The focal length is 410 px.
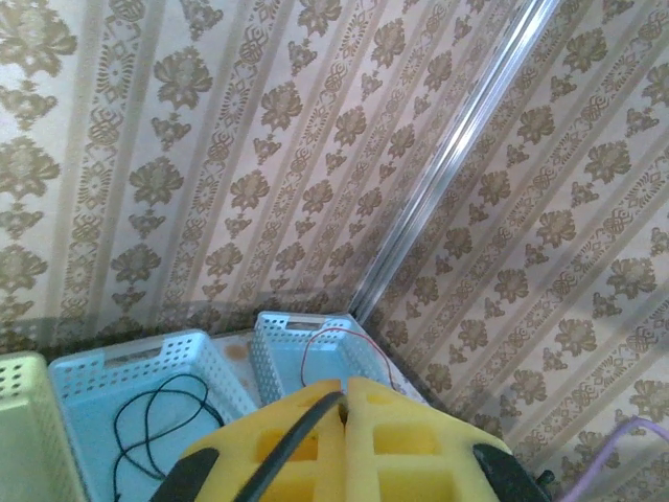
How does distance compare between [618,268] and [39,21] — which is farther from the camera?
[618,268]

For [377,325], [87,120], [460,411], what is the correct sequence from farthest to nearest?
1. [377,325]
2. [460,411]
3. [87,120]

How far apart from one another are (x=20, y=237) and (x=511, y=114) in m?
0.805

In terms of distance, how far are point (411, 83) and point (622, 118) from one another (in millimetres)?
348

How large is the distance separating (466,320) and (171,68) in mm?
704

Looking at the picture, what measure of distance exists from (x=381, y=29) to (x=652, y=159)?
46.8cm

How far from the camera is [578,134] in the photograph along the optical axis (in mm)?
701

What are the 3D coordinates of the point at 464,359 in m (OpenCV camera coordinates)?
(0.268, 0.228, 0.861)

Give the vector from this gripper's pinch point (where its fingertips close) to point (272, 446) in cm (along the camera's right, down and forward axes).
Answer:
(-1.3, 0.0, -2.2)

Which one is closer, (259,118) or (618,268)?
(259,118)

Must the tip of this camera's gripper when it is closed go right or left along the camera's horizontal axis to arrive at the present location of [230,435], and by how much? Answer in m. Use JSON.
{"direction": "left", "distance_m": 0.020}

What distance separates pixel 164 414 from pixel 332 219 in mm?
434

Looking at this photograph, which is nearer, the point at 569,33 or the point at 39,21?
the point at 39,21

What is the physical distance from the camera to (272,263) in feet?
2.499

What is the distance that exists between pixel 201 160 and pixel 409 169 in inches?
17.41

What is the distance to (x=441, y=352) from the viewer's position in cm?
89.9

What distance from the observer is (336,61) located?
1.878 feet

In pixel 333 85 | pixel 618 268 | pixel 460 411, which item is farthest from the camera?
pixel 460 411

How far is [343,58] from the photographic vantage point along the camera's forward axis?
0.576m

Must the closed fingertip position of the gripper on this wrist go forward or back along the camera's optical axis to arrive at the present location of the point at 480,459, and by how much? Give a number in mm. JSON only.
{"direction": "back", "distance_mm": 34}

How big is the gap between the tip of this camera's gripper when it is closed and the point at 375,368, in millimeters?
684

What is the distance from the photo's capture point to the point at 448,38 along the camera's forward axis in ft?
2.206

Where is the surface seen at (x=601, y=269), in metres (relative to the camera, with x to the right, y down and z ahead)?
(0.445, 0.030, 0.681)

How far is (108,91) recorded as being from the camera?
16.79 inches

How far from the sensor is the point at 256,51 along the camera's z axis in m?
0.496

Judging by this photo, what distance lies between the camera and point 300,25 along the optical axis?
1.667 feet

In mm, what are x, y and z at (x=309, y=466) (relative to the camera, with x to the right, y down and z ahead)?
(-4, 32, 60)
